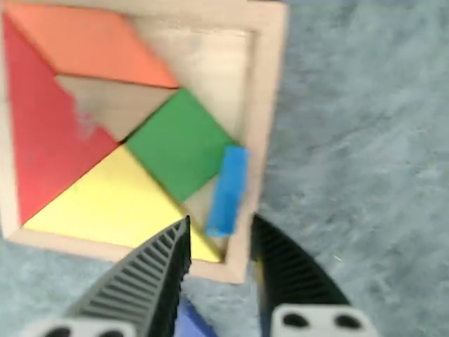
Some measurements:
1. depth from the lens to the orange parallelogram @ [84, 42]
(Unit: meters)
0.127 meters.
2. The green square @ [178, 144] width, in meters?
0.038 meters.
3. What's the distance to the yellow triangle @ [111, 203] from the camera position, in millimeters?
152 millimeters.
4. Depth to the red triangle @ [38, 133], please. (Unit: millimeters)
146 millimeters.
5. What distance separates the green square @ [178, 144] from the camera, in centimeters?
13.8 centimeters.
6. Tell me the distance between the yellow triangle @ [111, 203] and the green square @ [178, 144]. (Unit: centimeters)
4.5 centimeters.
